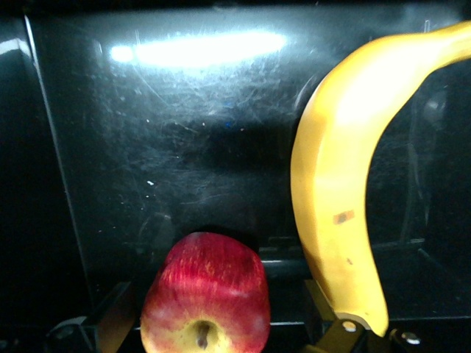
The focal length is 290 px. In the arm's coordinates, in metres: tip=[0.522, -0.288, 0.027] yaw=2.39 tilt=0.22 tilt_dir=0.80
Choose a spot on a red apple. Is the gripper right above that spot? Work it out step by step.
Red apple: pixel (204, 301)
Going straight down, the gripper lands at: (219, 287)
Gap right in the picture ≈ -0.005 m
Gap up in the picture ≈ 0.014 m (measured parallel to the ground, though from here the point appears below the landing spot)
Picture right, in the arm's axes = (cos(yaw), sin(yaw)) = (cos(2.39), sin(2.39)) = (-0.731, 0.683)
Picture up, in the arm's axes = (-sin(yaw), cos(yaw)) = (-0.683, -0.731)
Move = gap right × picture right + gap up × picture up = -0.005 × (-0.731, 0.683) + 0.014 × (-0.683, -0.731) = (-0.006, -0.014) m
Target = tip + move = (0.522, -0.288) + (-0.006, -0.014) = (0.516, -0.302) m
Distance to move = √((-0.006)² + (-0.014)²) = 0.015 m
Lined up (within 0.02 m)? 0.015 < 0.02, so yes
